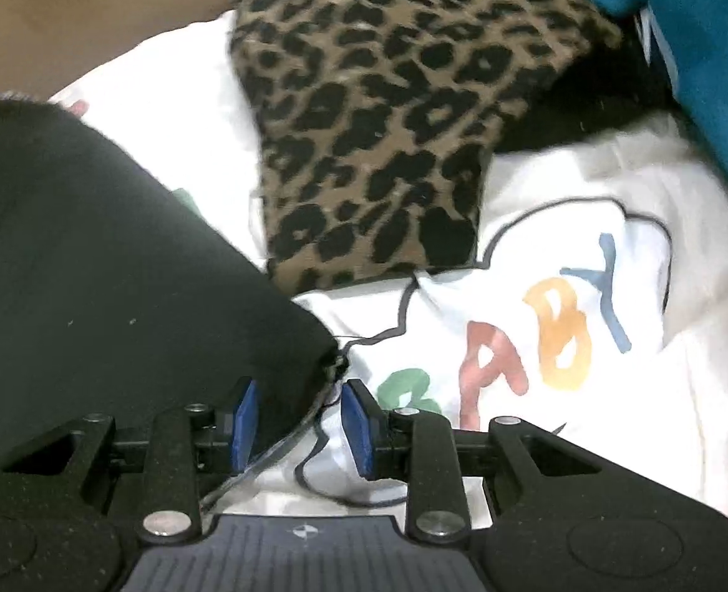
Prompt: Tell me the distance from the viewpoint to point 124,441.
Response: 77 mm

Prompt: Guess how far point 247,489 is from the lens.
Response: 170 mm

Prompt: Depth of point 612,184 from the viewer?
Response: 189 mm

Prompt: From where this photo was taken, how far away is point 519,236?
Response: 194 mm

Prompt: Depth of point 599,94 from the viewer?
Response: 197 mm

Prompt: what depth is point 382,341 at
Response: 190 mm

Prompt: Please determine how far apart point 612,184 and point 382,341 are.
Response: 129 mm

